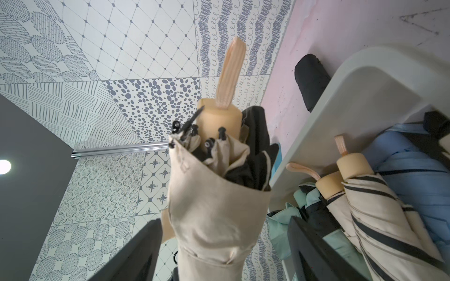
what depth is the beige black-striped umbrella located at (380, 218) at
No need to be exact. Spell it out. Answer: thirteen centimetres
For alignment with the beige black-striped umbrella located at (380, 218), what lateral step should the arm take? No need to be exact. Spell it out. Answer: right thirteen centimetres
